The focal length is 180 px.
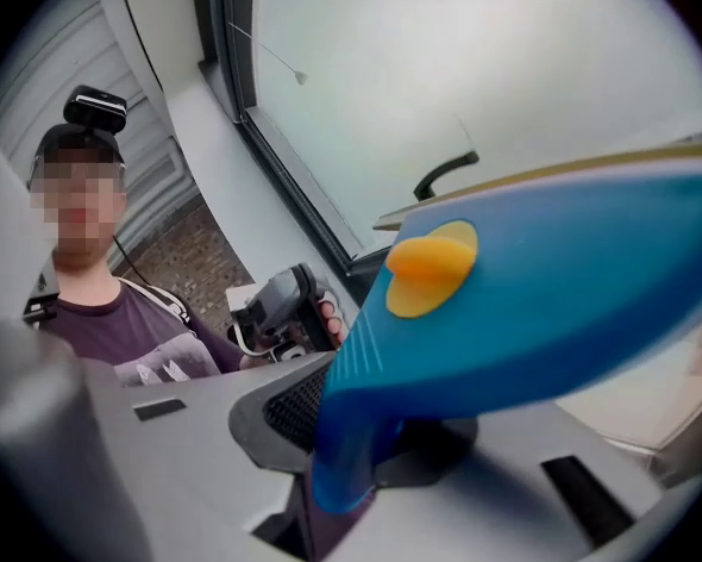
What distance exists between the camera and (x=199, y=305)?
4.615 ft

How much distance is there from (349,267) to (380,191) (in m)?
0.27

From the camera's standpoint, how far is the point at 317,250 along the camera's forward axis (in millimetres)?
624

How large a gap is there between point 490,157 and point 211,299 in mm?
1991

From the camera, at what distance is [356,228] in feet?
1.85

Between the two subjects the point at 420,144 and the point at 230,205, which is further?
the point at 230,205

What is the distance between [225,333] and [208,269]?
0.60m

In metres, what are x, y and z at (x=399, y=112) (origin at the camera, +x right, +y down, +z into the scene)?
(0.090, -0.329, 0.264)

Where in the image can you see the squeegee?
(541, 304)

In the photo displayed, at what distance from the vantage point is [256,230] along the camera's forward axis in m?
0.58

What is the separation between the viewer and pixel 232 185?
1.803 ft

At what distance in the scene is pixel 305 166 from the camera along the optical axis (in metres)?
0.54

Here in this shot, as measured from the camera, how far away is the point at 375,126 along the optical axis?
31.4cm

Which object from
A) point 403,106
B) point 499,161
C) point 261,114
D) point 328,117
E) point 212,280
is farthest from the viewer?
point 212,280

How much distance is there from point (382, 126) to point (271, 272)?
1.760 ft

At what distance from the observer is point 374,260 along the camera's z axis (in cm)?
50.7

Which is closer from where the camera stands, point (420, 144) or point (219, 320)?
point (420, 144)

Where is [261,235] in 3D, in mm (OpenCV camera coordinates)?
(-314, -156, 586)
